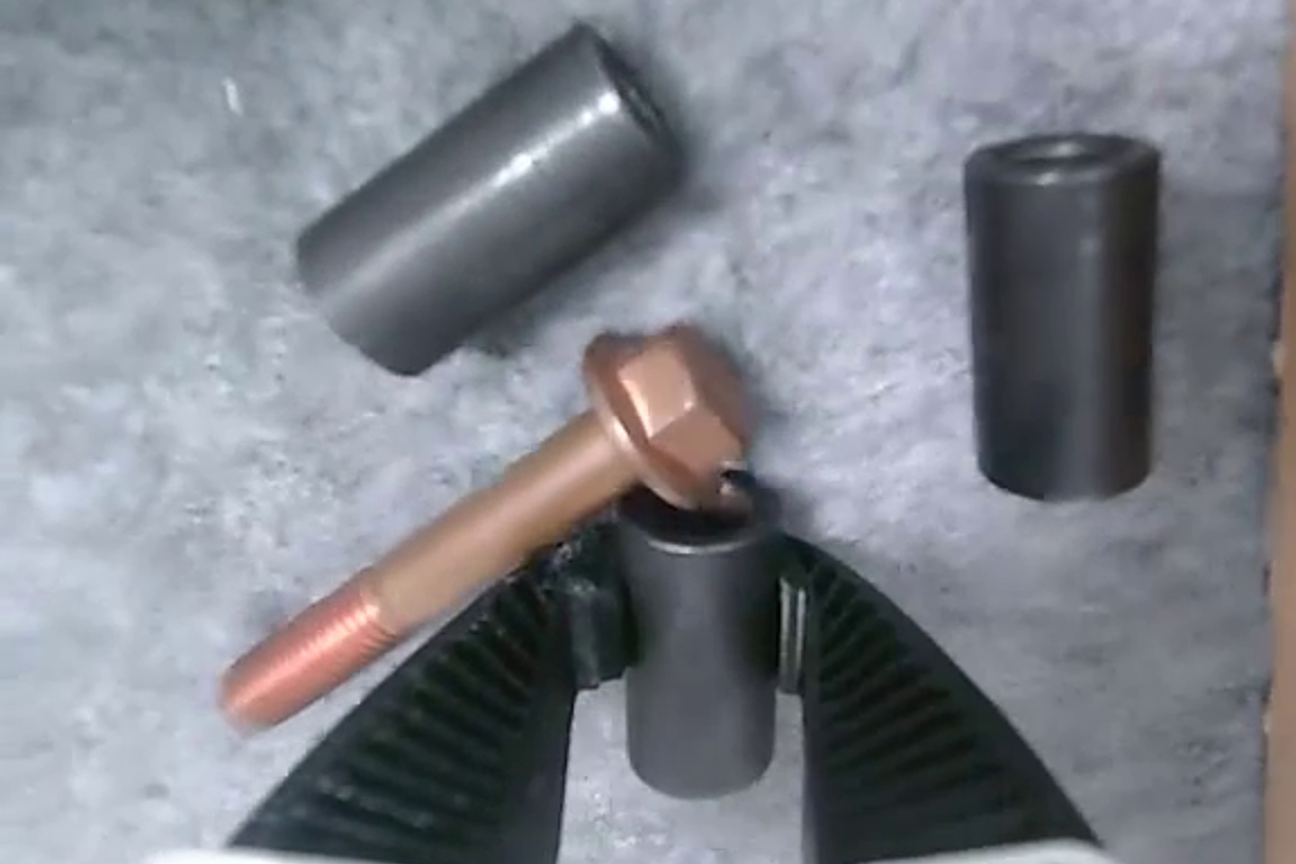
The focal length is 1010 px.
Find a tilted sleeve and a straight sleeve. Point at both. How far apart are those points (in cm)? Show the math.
Tilted sleeve: pixel (484, 203), depth ≈ 8.9 cm
Straight sleeve: pixel (1063, 318), depth ≈ 9.5 cm
Gap across the image ≈ 5.3 cm
Depth gap = 9.5 − 8.9 = 0.6 cm
Straight-line distance = √(gap across the image² + depth gap²) = √(5.3² + 0.6²) = 5.3 cm
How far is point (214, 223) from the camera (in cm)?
10.5
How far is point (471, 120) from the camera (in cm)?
8.9
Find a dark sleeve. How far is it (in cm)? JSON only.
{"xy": [700, 680], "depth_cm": 10.6}
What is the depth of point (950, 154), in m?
0.104
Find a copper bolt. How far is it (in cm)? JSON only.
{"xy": [484, 527], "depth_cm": 10.9}
